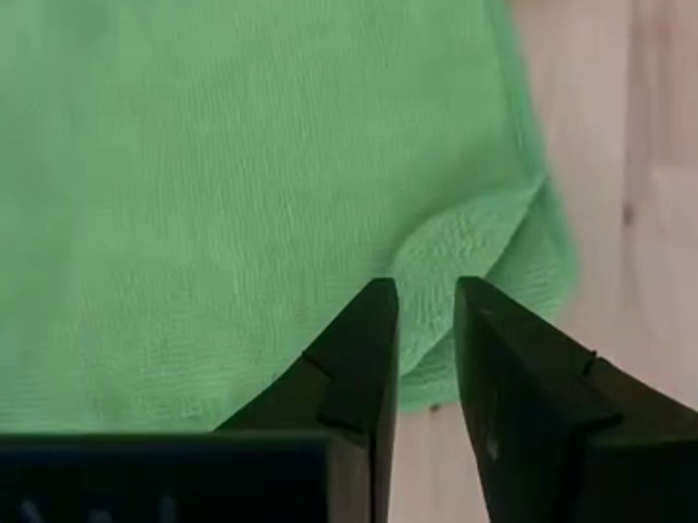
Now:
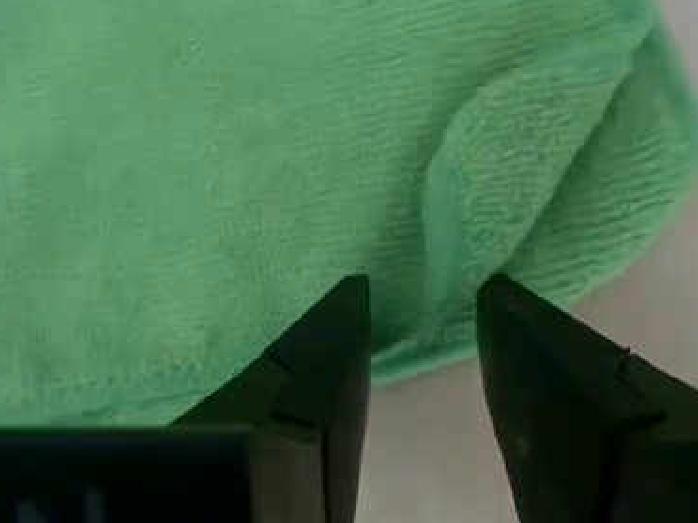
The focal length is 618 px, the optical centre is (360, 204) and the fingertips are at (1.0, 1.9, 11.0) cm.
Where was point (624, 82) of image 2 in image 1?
[523, 222]
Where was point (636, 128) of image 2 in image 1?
[530, 255]
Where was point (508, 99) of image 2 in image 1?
[441, 232]
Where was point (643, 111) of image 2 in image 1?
[536, 243]
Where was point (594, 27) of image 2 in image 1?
[503, 183]
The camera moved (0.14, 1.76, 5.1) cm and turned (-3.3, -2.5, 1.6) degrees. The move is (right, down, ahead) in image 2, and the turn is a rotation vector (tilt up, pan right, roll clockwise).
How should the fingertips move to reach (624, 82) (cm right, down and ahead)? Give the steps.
Same point in image 1: (523, 222)
Lens distortion: small
Without the rotation = (523, 222) rotated by (3.3, 2.5, -1.6) degrees = (552, 181)
Disparity in y = 181 - 82 = 99 px
Pixels from centre = 181 - 204 = -23 px
Depth = (focal length × move down - pixels from centre × move ahead) / disparity = (618 × 1.76 - (-23) × 5.1) / 99 = (1087.68 - (-117.3)) / 99 = 1204.98 / 99 = 12.2 cm
Right of the camera = (x - centre x) × depth / focal length = (624 - 360) × 12.2 / 618 = 5.2 cm
Down from the camera = (y - centre y) × depth / focal length = (82 - 204) × 12.2 / 618 = -2.4 cm
From the fingertips = (right, down, depth) - fingertips = (5.2, -2.4, 12.2) - (1.0, 1.9, 11.0) = (4.2, -4.3, 1.2) cm
Between the fingers? no
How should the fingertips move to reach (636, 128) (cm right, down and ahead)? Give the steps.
Same point in image 1: (530, 255)
Lens distortion: small
Without the rotation = (530, 255) rotated by (3.3, 2.5, -1.6) degrees = (560, 215)
Disparity in y = 215 - 128 = 87 px
Pixels from centre = 215 - 204 = 11 px
Depth = (focal length × move down - pixels from centre × move ahead) / disparity = (618 × 1.76 - 11 × 5.1) / 87 = (1087.68 - 56.1) / 87 = 1031.58 / 87 = 11.9 cm
Right of the camera = (x - centre x) × depth / focal length = (636 - 360) × 11.9 / 618 = 5.3 cm
Down from the camera = (y - centre y) × depth / focal length = (128 - 204) × 11.9 / 618 = -1.5 cm
From the fingertips = (right, down, depth) - fingertips = (5.3, -1.5, 11.9) - (1.0, 1.9, 11.0) = (4.3, -3.4, 0.9) cm
Between the fingers? no
